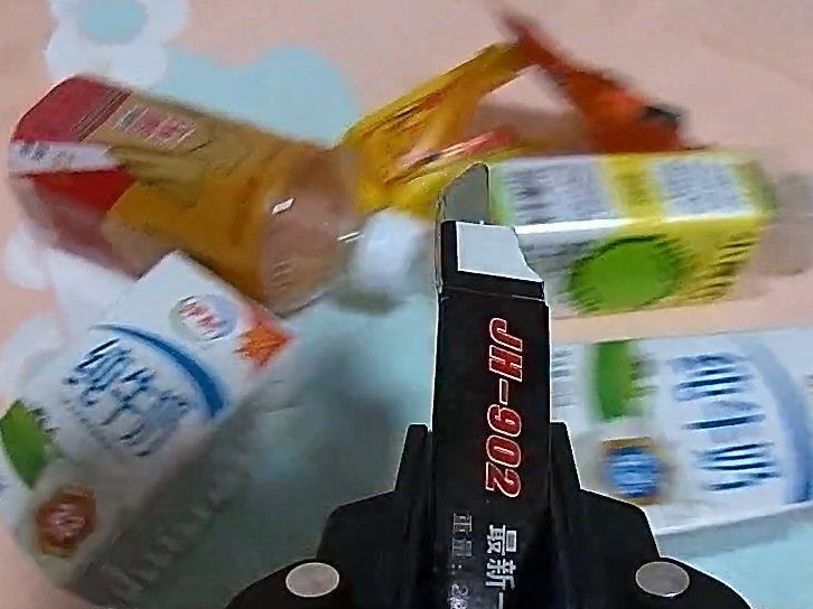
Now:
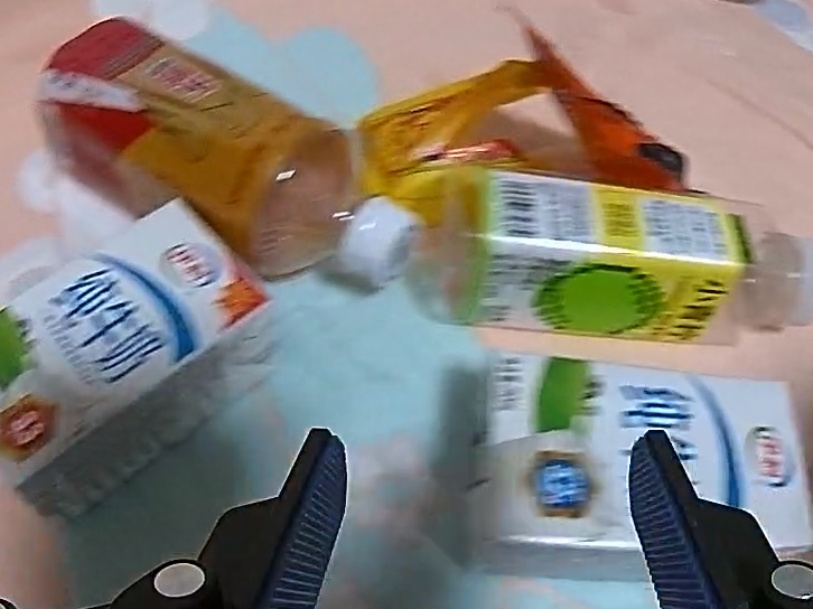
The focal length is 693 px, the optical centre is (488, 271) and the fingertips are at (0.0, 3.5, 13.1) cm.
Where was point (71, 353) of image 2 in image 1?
[96, 433]
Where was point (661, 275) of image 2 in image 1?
[686, 238]
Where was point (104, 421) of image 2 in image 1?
[145, 499]
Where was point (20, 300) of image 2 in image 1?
[32, 387]
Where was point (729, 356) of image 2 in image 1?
[766, 307]
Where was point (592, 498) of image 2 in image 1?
[668, 481]
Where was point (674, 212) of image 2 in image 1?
[687, 171]
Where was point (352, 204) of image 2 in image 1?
[356, 223]
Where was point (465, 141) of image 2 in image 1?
[458, 137]
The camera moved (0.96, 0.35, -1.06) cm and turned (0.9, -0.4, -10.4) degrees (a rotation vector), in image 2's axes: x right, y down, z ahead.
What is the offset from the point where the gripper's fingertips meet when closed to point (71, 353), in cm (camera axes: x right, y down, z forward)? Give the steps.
Match in image 1: (96, 433)
Lens distortion: large, but it mostly cancels out here
With the camera's turn undone = (96, 433) rotated by (-0.9, 0.4, 10.4) degrees = (77, 371)
Parallax in y = 371 − 353 = 18 px
Pixels from centre = 371 − 271 = 100 px
Depth = (focal length × move down − pixels from centre × move ahead) ÷ parallax = (693 × 0.35 − 100 × (-1.06)) ÷ 18 = (242.55 − (-106)) ÷ 18 = 348.55 ÷ 18 = 19.4 cm
Right of the camera ≈ -13.5 cm
Down from the camera ≈ 2.7 cm
Offset = (right, down, depth) − fingertips = (-13.5, 2.7, 19.4) − (0.0, 3.5, 13.1) = (-13.5, -0.8, 6.3) cm
Would the fingertips close on that exact spot? no
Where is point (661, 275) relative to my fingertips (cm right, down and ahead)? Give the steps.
Match in image 1: (686, 238)
Lens distortion: too large to triangulate
Depth ≈ 24.8 cm
Right of the camera = (x − centre x) × depth ÷ focal length = (661 − 488) × 24.8 ÷ 693 = 6.2 cm
Down from the camera = (y − centre y) × depth ÷ focal length = (275 − 271) × 24.8 ÷ 693 = 0.1 cm
Offset = (right, down, depth) − fingertips = (6.2, 0.1, 24.8) − (0.0, 3.5, 13.1) = (6.2, -3.4, 11.7) cm
Would the fingertips close on that exact spot? no
